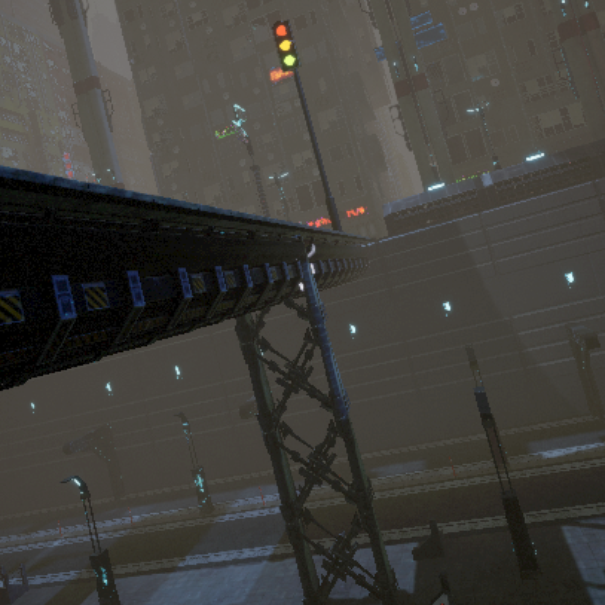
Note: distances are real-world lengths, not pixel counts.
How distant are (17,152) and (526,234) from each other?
69043 millimetres

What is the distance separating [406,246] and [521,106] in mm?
17492

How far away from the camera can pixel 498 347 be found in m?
26.3

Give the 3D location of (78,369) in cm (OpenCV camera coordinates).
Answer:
(-1556, 440, 3473)

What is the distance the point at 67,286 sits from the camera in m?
5.82

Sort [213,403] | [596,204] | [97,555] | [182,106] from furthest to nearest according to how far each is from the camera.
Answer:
1. [182,106]
2. [213,403]
3. [596,204]
4. [97,555]

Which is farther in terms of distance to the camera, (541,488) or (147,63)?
(147,63)

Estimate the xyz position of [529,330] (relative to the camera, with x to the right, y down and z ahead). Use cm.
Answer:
(1249, 142, 2581)

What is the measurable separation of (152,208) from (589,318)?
981 inches

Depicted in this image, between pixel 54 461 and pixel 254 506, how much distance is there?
58.7 ft

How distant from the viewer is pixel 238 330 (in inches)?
640

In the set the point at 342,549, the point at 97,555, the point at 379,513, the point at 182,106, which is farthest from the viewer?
the point at 182,106

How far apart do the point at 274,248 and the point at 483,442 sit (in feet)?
63.0

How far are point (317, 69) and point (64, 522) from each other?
37.9m

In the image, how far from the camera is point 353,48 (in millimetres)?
46273

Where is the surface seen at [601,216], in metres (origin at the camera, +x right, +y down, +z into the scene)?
(15.85, -4.63, 24.09)

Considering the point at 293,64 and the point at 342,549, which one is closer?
the point at 342,549

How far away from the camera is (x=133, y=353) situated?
110 ft

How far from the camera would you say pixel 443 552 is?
57.9 feet

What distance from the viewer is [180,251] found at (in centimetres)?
824

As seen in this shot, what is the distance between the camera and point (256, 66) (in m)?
40.3

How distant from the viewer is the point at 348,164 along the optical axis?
3886cm
